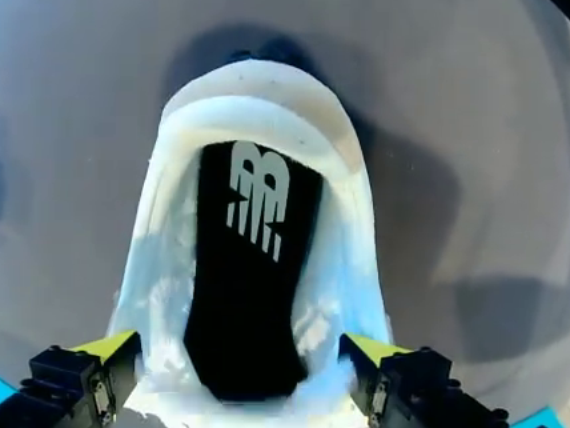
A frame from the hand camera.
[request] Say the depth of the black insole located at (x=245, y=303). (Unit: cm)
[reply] 14.4 cm
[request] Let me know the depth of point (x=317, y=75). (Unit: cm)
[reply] 16.2 cm
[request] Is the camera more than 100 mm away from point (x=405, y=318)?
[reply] yes
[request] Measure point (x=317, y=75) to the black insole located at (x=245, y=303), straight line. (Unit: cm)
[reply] 14.3 cm
